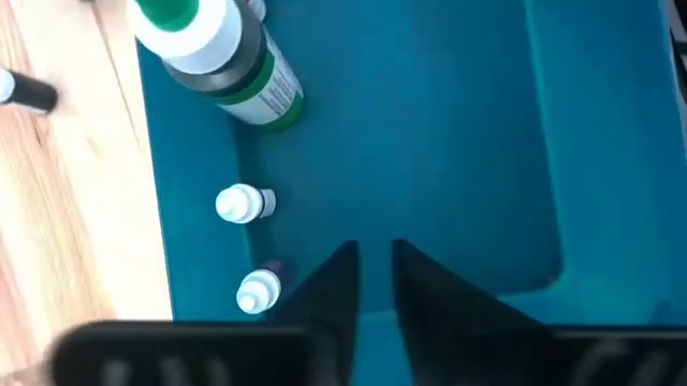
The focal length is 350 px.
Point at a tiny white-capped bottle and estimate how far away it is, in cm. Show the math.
Pixel: (244, 203)
Opposite edges: (245, 184), (245, 223)
Span in pixels = 223 − 184 = 39 px
True span ≈ 1.7 cm
Depth = focal length × true span / span in pixels = 350 × 1.7 / 39 = 15.3 cm
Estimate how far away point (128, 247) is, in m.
0.197
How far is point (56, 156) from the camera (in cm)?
19.5
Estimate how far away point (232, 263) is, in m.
0.163
